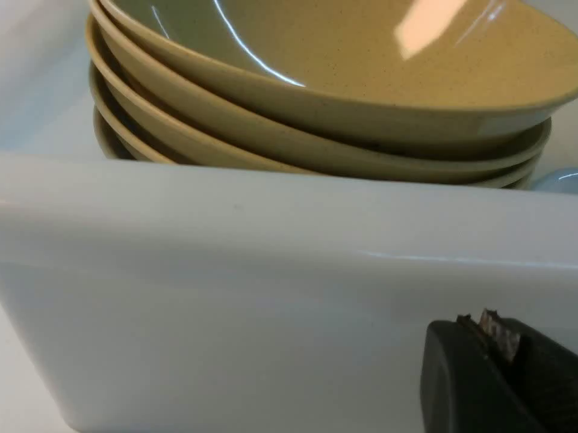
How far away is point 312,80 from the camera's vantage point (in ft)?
1.052

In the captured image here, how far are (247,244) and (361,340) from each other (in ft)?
0.186

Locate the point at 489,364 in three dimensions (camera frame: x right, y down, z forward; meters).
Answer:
(0.036, 0.027, 0.099)

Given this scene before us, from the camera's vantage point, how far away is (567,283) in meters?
0.117

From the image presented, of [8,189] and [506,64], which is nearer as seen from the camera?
[8,189]

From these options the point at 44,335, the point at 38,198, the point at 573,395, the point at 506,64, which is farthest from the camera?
the point at 506,64

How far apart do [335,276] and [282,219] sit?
0.056 feet

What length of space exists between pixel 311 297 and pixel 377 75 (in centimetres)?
22.8

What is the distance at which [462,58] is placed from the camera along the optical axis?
306mm

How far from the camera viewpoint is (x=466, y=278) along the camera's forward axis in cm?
11.7

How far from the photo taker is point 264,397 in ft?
0.614

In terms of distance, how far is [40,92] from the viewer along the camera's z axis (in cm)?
20.1

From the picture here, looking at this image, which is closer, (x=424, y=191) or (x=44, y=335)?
(x=424, y=191)

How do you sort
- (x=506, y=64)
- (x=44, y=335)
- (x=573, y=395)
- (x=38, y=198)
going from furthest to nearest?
(x=506, y=64) > (x=44, y=335) > (x=38, y=198) > (x=573, y=395)

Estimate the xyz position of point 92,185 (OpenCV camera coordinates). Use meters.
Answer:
(-0.045, -0.007, 0.123)

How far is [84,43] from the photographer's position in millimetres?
236

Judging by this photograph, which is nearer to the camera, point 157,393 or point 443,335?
point 443,335

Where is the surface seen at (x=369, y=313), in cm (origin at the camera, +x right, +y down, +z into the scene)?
(1.8, 2.2, 12.4)

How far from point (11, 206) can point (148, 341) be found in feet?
0.233

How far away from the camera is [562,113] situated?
48.9 centimetres

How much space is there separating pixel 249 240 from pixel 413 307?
0.039 m

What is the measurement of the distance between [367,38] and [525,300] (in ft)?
0.795

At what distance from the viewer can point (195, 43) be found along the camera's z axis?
0.910ft
